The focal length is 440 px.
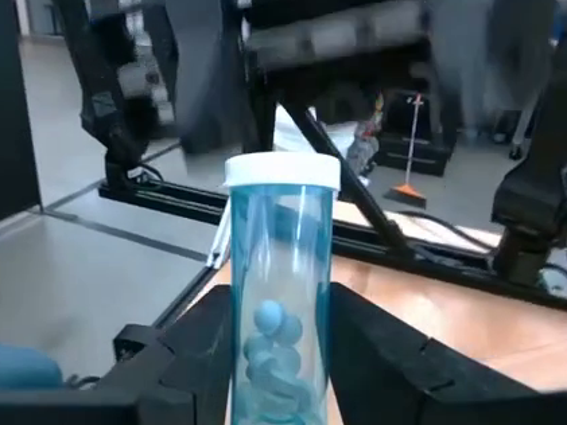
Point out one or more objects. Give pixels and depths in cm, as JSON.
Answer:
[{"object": "blue bottle", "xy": [279, 323], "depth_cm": 9.1}]

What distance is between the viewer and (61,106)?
157.78 inches

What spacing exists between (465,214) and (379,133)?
92.0 centimetres

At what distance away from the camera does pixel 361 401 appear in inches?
3.12

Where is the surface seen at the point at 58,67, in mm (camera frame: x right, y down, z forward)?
(-2392, -1544, 4389)

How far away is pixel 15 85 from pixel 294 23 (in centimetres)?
229.4

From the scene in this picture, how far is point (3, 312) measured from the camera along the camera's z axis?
1574 mm

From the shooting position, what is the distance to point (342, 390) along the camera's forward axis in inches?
3.48

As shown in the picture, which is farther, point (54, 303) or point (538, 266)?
point (54, 303)

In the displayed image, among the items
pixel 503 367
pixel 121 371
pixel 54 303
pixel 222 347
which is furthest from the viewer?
pixel 54 303

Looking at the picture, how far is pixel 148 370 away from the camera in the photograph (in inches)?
2.35

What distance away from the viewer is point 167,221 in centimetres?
237.9

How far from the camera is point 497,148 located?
412.7 cm

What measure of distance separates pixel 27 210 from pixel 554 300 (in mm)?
2386

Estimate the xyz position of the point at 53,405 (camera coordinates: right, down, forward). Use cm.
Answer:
(-1.8, 1.5, 3.2)

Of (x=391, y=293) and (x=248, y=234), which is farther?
(x=391, y=293)

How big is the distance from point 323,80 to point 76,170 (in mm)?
3108

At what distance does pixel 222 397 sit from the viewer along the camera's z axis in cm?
8.2
